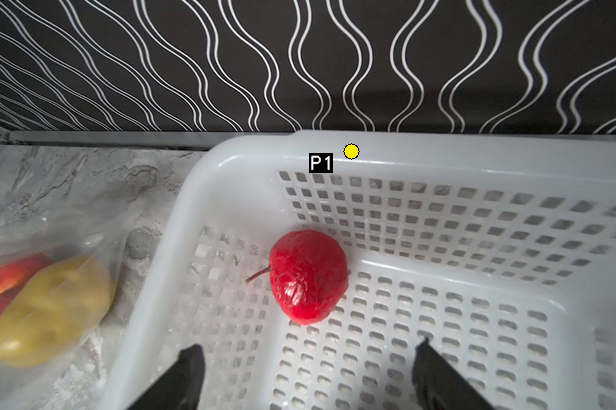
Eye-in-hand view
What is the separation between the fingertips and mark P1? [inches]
3.4 in
